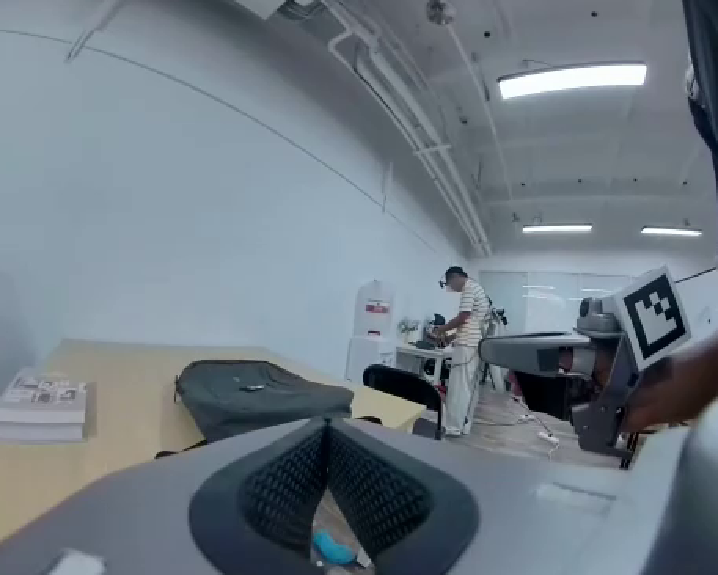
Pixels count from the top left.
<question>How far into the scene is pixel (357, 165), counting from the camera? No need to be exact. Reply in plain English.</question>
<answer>Pixel (357, 165) has a depth from the camera of 1.9 metres.</answer>
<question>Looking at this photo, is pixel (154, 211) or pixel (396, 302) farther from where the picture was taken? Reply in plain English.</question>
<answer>Between pixel (154, 211) and pixel (396, 302), the greater distance from the camera belongs to pixel (396, 302).</answer>
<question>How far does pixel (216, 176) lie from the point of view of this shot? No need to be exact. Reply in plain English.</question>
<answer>The scene depth at pixel (216, 176) is 1.0 metres.</answer>
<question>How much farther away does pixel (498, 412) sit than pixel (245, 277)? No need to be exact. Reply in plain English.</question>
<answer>The additional distance from the camera to pixel (498, 412), beyond pixel (245, 277), is 1.5 metres.</answer>
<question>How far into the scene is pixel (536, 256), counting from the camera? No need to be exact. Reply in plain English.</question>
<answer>Seen from the camera, pixel (536, 256) lies at a depth of 4.4 metres.</answer>
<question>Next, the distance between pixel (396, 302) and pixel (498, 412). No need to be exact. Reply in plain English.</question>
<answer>The distance from pixel (396, 302) to pixel (498, 412) is 2.0 metres.</answer>
